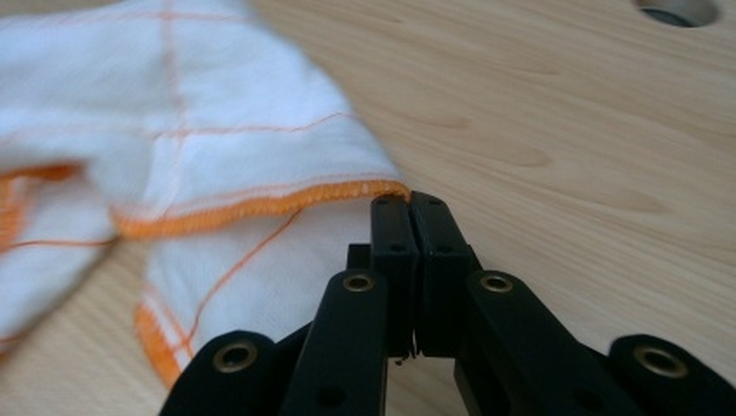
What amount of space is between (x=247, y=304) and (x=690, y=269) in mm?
166

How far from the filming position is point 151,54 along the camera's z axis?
0.19m

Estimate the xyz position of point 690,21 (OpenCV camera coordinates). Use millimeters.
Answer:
(214, -124, 249)

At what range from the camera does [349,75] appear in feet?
0.69

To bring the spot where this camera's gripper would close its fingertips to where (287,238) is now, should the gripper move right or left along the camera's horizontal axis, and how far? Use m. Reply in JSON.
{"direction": "left", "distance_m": 0.041}

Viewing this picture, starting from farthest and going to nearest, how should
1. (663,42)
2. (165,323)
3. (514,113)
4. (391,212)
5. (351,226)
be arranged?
(663,42) > (514,113) > (351,226) > (165,323) > (391,212)

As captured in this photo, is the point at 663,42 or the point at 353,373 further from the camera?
the point at 663,42

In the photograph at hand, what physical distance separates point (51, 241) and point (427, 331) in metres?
0.16

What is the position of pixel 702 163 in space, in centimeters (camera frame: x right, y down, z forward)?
(15.3, -2.0, 17.1)

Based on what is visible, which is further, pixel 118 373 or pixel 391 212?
pixel 118 373

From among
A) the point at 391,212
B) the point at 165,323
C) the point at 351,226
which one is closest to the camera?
the point at 391,212

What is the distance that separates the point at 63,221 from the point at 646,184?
255 mm

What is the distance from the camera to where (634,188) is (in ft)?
0.54

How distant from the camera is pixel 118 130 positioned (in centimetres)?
17.4

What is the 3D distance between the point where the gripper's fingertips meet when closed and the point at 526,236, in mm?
71

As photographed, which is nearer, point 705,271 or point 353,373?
point 353,373

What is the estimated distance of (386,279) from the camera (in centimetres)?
7.5

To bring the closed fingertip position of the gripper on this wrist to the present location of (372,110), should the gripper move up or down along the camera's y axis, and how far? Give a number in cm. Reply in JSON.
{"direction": "up", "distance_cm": 5.7}

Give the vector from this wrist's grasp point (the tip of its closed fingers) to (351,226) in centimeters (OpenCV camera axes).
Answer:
(-1.5, 0.1, 4.0)

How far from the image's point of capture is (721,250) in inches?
5.84

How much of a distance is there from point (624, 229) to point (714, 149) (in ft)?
0.23

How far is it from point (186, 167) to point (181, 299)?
0.07 meters

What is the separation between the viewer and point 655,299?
0.14m

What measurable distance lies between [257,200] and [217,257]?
27 millimetres

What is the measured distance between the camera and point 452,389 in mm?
125

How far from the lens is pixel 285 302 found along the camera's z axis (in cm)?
12.6

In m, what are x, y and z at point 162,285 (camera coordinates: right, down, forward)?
(-0.075, 0.029, 0.138)
